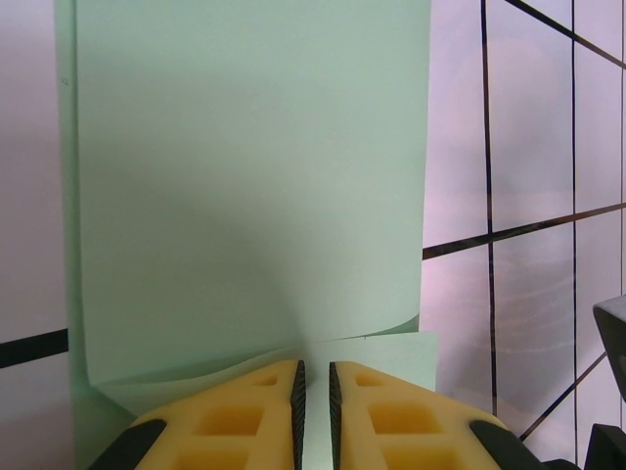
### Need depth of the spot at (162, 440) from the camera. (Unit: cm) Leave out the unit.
5.9

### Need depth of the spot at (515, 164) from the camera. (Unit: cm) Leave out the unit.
17.2

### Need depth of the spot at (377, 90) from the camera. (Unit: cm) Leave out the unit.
11.4

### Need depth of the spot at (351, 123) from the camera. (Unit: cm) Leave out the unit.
10.8

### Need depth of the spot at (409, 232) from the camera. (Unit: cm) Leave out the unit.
12.6

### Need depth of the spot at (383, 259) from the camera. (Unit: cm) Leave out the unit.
11.8

